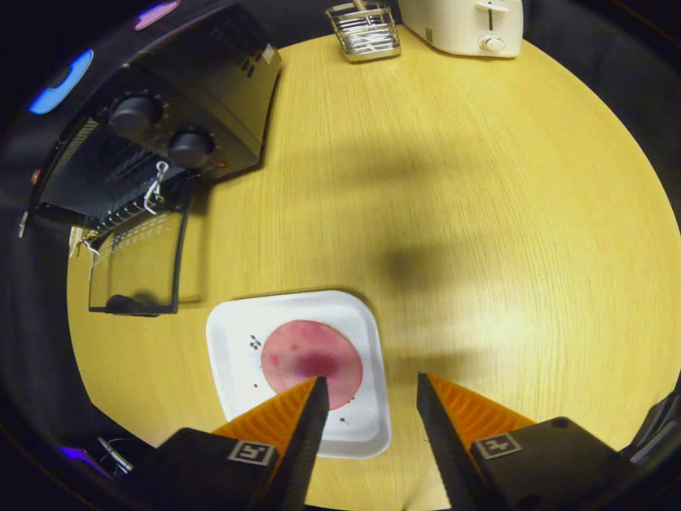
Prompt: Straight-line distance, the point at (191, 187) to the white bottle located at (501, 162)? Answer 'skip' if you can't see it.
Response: skip

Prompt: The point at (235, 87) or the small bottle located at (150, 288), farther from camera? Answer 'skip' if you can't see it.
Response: skip

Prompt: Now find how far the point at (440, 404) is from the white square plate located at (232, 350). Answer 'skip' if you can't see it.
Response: 19.5 cm

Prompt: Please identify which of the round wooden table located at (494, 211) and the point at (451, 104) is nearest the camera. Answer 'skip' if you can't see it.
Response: The round wooden table located at (494, 211)

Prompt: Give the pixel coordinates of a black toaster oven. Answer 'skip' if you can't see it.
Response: (183, 121)

